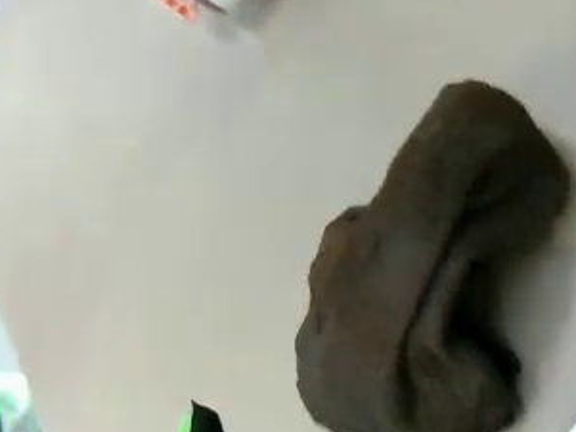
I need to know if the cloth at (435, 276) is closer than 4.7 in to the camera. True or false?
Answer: false
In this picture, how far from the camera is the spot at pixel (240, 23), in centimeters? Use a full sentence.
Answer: The spot at pixel (240, 23) lies at roughly 42.0 cm from the camera.
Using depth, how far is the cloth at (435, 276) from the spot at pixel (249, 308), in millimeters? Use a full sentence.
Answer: A string stretched from the cloth at (435, 276) to the spot at pixel (249, 308) would measure 159 mm.
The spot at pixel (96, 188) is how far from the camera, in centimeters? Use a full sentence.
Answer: Looking through the camera, the spot at pixel (96, 188) is about 48.3 cm away.
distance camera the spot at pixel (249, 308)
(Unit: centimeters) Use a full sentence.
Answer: The spot at pixel (249, 308) appears at a camera distance of 35.5 cm.
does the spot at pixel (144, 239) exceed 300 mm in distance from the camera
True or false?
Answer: true
